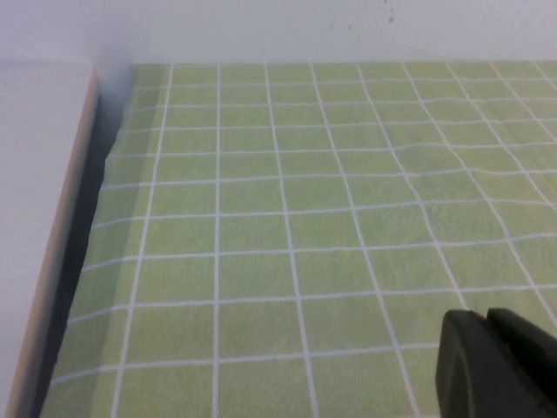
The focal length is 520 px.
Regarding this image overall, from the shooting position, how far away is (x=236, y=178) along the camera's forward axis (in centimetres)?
42.6

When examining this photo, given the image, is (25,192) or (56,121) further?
(56,121)

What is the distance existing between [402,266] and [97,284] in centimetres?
19.8

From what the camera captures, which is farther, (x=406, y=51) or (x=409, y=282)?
(x=406, y=51)

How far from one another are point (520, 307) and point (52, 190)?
1.124ft

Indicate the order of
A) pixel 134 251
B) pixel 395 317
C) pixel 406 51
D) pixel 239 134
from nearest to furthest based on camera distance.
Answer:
pixel 395 317 < pixel 134 251 < pixel 239 134 < pixel 406 51

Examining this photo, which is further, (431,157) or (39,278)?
(431,157)

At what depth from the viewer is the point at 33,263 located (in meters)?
0.349

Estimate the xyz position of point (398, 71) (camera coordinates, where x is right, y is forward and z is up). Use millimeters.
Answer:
(137, 591, 161)

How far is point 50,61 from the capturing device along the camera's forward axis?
580mm

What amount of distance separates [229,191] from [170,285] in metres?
0.106

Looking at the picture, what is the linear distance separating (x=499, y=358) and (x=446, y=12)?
1.875 feet

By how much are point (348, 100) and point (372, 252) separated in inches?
8.85

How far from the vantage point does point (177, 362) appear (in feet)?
0.956

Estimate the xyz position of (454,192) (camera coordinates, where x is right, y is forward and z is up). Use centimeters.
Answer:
(14.1, 41.6, 1.9)

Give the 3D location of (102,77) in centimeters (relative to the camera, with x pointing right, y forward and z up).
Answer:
(-19.5, 59.7, 15.7)

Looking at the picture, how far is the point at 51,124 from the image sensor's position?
0.486 meters

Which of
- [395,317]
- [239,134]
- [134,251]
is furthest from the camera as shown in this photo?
[239,134]

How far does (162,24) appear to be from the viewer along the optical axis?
0.563 meters

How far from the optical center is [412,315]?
319mm

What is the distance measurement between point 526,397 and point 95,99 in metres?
0.554

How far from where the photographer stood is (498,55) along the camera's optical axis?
2.033 ft

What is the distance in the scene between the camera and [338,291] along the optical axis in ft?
1.093
